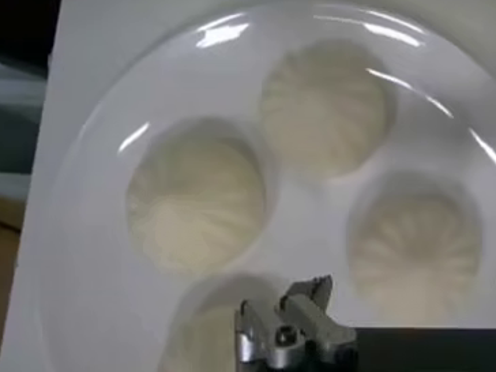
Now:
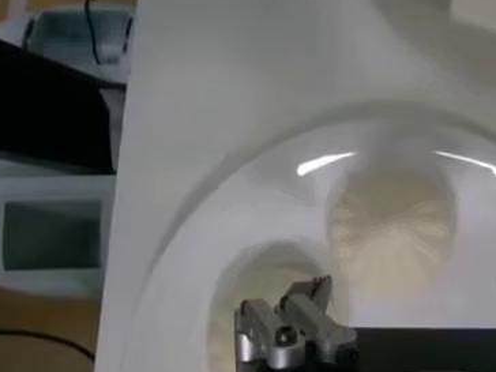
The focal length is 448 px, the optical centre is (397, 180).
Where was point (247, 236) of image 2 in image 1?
[180, 108]
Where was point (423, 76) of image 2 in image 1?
out of view
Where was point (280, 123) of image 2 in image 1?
[226, 2]
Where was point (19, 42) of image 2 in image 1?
out of view
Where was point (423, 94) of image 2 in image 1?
out of view
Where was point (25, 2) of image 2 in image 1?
out of view
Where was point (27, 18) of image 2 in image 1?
out of view
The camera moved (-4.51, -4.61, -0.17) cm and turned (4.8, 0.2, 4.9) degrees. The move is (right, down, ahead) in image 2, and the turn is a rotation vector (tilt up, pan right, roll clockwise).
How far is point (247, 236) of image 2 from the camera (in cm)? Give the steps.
Match in image 1: (180, 108)
Lens distortion: small
With the camera's turn undone = (180, 108) rotated by (-4.8, -0.2, -4.9) degrees = (176, 165)
Disparity in x = 176 − 247 = -71 px
Pixels from centre = 176 − 397 = -221 px
Depth = (focal length × move right − pixels from centre × move ahead) ÷ disparity = (448 × (-4.51) − (-221) × (-0.17)) ÷ (-71) = (-2020.48 − 37.57) ÷ (-71) = -2058.05 ÷ (-71) = 29.0 cm
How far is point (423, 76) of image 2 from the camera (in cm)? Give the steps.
Match in image 1: out of view, so can't triangulate
Depth by eye ≈ 33.3 cm
